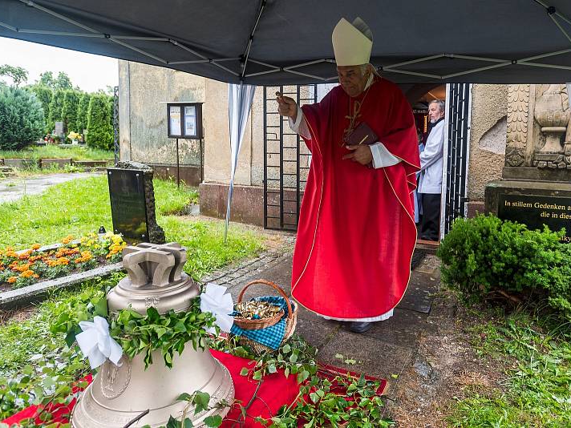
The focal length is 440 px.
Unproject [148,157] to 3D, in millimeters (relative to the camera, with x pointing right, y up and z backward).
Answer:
(-3820, 1579, -12236)

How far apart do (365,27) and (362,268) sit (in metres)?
1.75

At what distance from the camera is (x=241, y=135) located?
520 centimetres

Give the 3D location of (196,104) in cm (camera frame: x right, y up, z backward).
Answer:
(-196, 240, -964)

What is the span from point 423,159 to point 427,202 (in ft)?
2.41

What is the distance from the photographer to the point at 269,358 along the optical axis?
2.51m

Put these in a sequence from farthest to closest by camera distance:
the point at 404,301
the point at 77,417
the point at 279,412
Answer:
the point at 404,301, the point at 279,412, the point at 77,417

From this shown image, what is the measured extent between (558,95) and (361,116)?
8.29 feet

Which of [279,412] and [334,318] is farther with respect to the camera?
[334,318]

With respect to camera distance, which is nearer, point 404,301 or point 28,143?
point 404,301

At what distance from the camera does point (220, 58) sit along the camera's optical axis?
4.09 meters

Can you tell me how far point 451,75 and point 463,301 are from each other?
213 centimetres

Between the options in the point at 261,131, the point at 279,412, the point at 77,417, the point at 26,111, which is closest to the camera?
the point at 77,417

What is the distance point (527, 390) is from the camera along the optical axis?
284 centimetres

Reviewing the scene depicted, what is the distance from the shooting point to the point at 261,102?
782cm

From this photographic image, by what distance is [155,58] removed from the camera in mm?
3775

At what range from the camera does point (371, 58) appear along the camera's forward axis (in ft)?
13.6

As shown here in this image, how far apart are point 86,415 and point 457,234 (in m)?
3.40

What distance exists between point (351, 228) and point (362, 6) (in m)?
1.62

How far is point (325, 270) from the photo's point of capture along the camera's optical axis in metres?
3.48

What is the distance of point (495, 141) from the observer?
19.4 ft

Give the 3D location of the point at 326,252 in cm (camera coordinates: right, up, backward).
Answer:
(32, -31, -349)

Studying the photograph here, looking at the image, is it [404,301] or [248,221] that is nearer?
[404,301]
